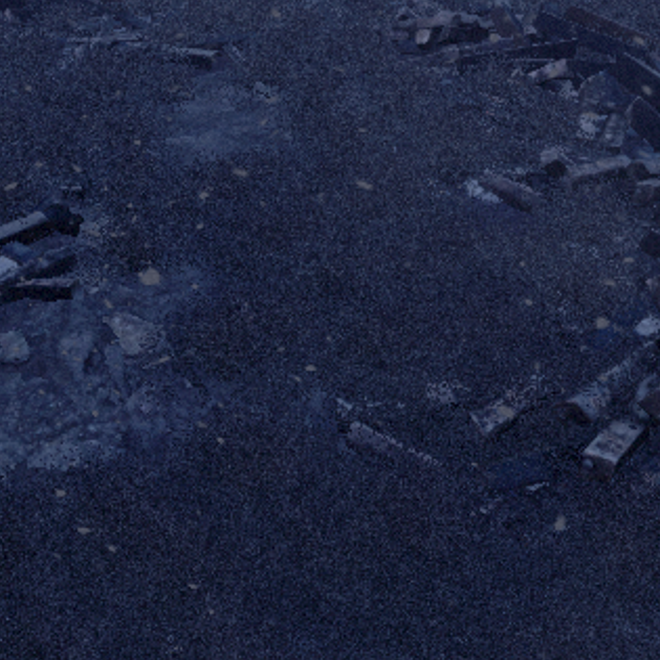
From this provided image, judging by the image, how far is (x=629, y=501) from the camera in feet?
14.0

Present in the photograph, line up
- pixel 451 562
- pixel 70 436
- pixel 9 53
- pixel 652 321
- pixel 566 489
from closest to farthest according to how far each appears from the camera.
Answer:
1. pixel 451 562
2. pixel 566 489
3. pixel 70 436
4. pixel 652 321
5. pixel 9 53

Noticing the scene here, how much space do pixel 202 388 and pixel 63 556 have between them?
175 cm

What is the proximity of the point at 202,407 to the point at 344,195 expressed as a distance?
2.94 m

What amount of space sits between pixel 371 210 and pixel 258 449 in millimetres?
3296

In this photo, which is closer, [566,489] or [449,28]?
[566,489]

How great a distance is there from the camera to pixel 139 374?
5.07 m

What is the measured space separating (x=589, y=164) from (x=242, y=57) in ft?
15.2

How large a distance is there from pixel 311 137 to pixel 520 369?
3856 millimetres

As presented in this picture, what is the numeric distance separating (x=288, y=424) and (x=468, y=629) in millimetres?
1586

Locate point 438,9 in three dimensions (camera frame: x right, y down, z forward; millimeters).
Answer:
(1534, -4874, 11150)

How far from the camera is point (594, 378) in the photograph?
4.94m

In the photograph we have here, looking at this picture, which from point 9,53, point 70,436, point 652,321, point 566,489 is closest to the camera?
point 566,489

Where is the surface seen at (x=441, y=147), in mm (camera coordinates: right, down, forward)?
(1057, -1842, 7366)

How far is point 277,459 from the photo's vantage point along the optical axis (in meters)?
4.32

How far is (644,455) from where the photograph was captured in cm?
476

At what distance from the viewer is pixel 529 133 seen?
26.7ft

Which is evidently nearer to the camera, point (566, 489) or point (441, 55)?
point (566, 489)

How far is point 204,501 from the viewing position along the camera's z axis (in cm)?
397

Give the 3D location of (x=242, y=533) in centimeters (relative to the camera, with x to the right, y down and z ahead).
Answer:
(-53, 119, 381)

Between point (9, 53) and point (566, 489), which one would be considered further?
point (9, 53)

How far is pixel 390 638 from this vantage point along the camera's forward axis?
130 inches

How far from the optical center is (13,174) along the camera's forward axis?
674 cm
